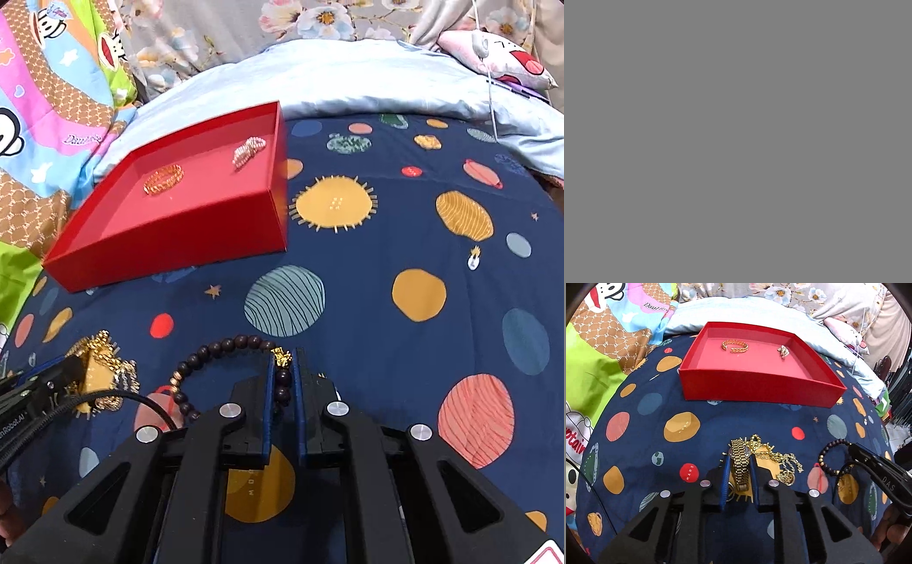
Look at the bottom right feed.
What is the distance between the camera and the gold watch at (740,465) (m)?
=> Roughly 0.114 metres
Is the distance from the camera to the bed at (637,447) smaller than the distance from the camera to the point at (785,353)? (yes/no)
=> Yes
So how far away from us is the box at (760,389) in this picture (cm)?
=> Roughly 15.6 centimetres
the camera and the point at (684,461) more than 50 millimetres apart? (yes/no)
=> Yes
